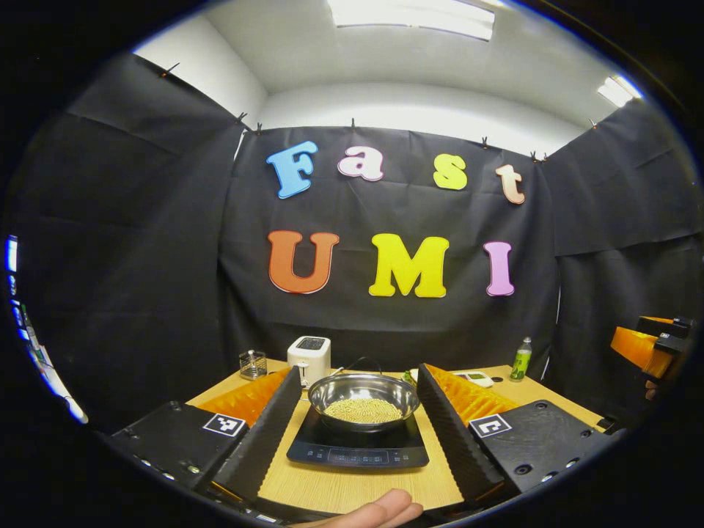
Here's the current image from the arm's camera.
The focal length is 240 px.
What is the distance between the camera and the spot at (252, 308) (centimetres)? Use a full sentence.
The spot at (252, 308) lies at roughly 96.0 cm from the camera.
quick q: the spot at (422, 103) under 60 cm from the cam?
no
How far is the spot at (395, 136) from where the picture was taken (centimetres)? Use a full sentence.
Seen from the camera, the spot at (395, 136) lies at a depth of 103.6 cm.
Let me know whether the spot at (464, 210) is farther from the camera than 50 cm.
yes
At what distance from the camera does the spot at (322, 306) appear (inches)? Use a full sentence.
The spot at (322, 306) lies at roughly 37.8 in from the camera.
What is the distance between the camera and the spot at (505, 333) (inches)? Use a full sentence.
The spot at (505, 333) lies at roughly 33.8 in from the camera.
